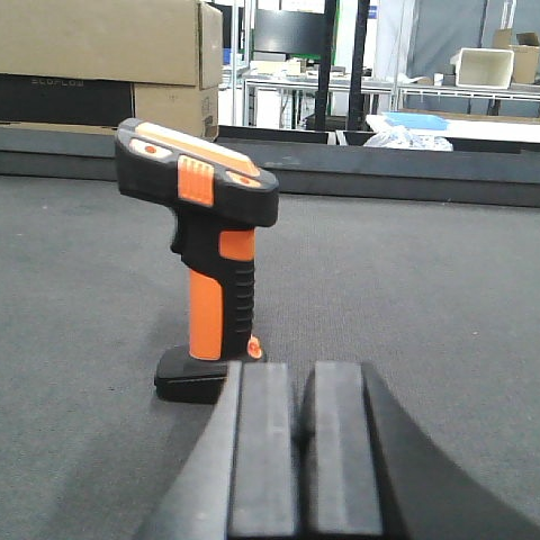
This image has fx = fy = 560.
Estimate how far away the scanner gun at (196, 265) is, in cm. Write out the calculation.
True size ~ 17.9 cm
Edges: (196, 137), (196, 402)
Size in pixels = 402 - 137 = 265 px
Distance from the camera = focal length * true size / size in pixels = 560 * 17.9 / 265 = 37.8 cm
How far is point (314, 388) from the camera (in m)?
0.10
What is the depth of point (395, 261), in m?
0.67
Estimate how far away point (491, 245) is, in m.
0.74
